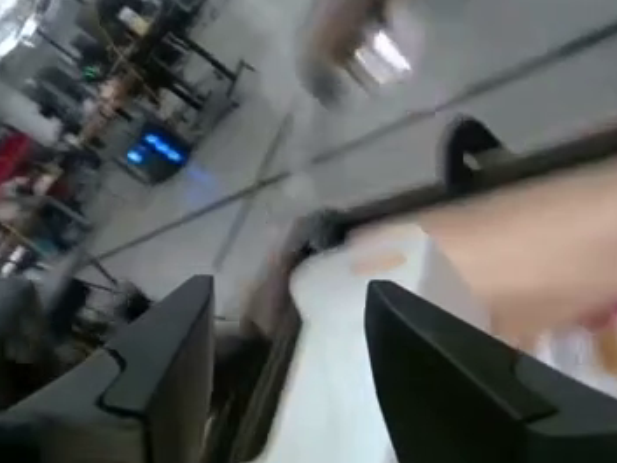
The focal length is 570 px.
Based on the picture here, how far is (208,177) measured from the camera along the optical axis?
13.743ft

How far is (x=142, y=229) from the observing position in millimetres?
4645

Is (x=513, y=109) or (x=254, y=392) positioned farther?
(x=513, y=109)

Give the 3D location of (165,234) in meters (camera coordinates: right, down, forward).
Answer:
(-1.057, 0.027, 4.087)

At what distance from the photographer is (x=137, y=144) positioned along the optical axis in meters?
4.410

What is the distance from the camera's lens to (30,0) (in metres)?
3.786

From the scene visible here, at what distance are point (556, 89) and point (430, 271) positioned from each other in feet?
5.984

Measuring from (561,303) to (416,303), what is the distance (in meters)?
0.323

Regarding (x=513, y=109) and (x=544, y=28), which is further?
(x=544, y=28)

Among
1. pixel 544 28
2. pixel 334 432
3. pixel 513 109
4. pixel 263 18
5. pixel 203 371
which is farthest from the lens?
pixel 263 18

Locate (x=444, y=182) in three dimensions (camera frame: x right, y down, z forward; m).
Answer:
(0.116, -0.043, 0.509)

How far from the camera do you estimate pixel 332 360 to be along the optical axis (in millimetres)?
467

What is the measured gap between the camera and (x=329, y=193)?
2.635 m

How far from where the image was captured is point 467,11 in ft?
9.152

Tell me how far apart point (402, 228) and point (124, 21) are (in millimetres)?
4127

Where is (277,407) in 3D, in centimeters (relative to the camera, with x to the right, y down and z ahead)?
(-3.0, 15.9, 52.0)

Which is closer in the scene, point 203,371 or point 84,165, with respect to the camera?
point 203,371

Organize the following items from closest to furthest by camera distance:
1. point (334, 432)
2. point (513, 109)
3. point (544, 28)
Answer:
point (334, 432) → point (513, 109) → point (544, 28)

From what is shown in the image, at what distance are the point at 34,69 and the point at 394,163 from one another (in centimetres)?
297.4

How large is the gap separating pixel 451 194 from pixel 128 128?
4.217 m

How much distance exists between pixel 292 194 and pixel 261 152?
0.876m

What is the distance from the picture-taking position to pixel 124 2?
405.2 cm

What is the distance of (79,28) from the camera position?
3981 mm
